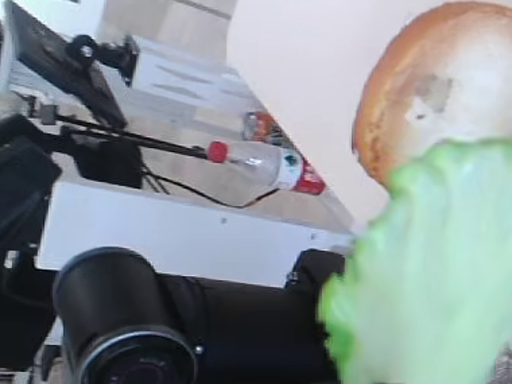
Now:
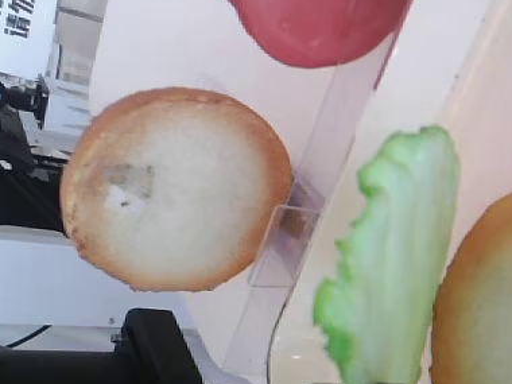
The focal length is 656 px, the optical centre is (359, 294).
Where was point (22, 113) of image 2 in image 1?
[109, 70]
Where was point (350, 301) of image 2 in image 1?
moved
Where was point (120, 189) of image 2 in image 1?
[421, 101]
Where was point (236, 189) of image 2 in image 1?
[511, 110]
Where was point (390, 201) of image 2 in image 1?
moved
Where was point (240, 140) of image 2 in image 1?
out of view
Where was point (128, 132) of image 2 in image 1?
[440, 43]
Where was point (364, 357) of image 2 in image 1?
moved
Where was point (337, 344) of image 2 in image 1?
moved
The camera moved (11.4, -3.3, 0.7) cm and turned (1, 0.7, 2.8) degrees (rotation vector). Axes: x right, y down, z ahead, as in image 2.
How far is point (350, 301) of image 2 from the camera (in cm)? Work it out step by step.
Same point in image 1: it moved, so can't triangulate
Depth by eye ≈ 11.4 cm
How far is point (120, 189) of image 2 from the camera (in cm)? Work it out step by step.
Same point in image 1: (421, 101)
Lens distortion: small
Without the rotation = (421, 101) rotated by (-1, -0.7, -2.8) degrees = (403, 111)
Shift in x = 403 − 120 = 283 px
Pixels from centre = 403 − 359 = 44 px
Depth = (focal length × move right − pixels from centre × move ahead) / shift = (656 × 11.4 − 44 × 0.7) / 283 = (7478.4 − 30.8) / 283 = 7447.6 / 283 = 26.3 cm
